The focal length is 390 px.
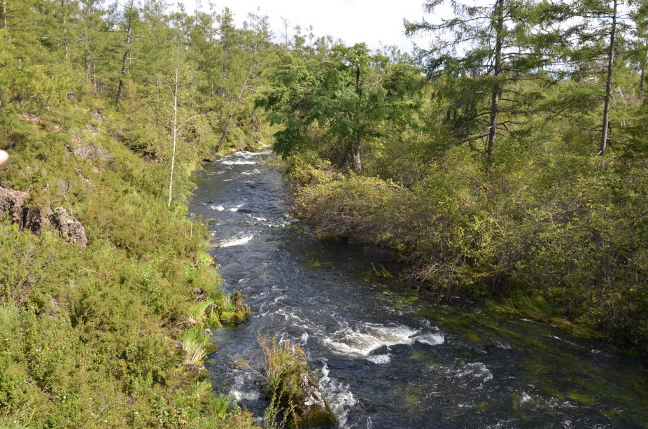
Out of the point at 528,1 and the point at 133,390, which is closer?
the point at 133,390

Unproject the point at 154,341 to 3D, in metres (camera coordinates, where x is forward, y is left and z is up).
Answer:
(7.56, 3.35, -2.51)

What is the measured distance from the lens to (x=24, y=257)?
815 cm

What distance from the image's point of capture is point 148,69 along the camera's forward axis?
107ft

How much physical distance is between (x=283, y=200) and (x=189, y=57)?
1154 inches

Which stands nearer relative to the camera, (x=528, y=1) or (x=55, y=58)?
(x=528, y=1)

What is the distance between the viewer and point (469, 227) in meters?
12.7

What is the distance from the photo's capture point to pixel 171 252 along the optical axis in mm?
12435

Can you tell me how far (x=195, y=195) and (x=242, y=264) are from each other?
1121 centimetres

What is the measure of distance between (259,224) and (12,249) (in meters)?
12.5

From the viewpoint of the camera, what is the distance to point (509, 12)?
1598 centimetres

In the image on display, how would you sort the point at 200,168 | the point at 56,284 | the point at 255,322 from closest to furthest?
the point at 56,284
the point at 255,322
the point at 200,168

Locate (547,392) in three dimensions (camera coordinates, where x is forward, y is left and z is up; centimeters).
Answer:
(836, -484, -387)

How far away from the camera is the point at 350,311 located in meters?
11.9

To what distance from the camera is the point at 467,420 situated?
7.55 meters

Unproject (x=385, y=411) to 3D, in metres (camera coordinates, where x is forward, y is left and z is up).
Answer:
(7.79, -1.26, -3.99)

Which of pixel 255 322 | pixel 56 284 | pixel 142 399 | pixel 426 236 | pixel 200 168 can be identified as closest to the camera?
pixel 142 399

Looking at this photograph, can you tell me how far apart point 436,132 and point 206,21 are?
43110mm

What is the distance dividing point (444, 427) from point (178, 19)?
213 feet

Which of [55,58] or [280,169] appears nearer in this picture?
[55,58]

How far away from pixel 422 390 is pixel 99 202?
1105cm

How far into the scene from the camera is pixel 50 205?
10.3m

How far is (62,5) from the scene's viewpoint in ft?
113
